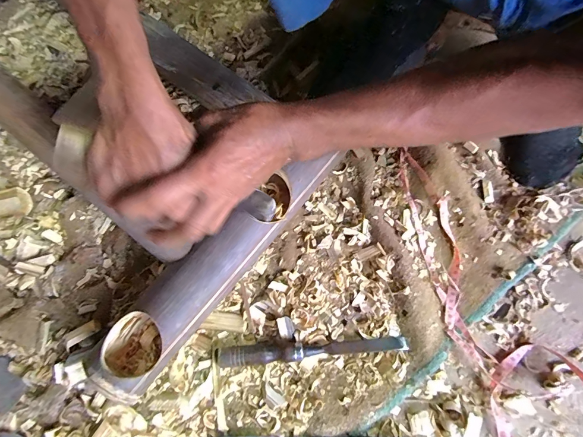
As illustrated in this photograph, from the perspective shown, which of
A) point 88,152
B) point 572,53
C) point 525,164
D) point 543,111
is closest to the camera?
point 572,53

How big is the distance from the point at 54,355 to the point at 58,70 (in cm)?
45.2

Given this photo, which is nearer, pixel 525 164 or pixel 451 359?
pixel 451 359

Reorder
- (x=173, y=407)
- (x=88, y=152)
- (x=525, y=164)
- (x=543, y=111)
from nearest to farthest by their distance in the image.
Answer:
(x=543, y=111)
(x=88, y=152)
(x=173, y=407)
(x=525, y=164)

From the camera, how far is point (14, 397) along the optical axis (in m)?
0.410

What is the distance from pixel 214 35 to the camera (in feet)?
1.849

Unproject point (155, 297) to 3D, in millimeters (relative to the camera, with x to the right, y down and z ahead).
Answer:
(-164, 95, 391)

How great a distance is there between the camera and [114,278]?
452 millimetres

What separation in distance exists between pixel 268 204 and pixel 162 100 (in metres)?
0.168

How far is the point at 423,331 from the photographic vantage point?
43.9cm

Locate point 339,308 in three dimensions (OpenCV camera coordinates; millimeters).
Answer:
(65, 123, 458)

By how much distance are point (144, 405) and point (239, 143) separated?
14.16 inches

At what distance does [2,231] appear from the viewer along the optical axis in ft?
1.522

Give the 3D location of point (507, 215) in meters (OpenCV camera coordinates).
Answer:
(0.306, -0.004, 0.486)

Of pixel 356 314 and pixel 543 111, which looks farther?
pixel 356 314

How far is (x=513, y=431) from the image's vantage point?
1.384 feet

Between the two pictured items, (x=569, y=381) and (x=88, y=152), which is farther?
(x=569, y=381)

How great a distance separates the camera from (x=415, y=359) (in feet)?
1.421

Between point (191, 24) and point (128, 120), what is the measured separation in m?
0.400

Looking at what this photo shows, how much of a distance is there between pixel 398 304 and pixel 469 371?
0.396ft

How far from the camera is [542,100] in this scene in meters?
0.242

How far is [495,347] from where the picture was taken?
0.449 meters

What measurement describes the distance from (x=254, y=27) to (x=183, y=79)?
19.1 cm
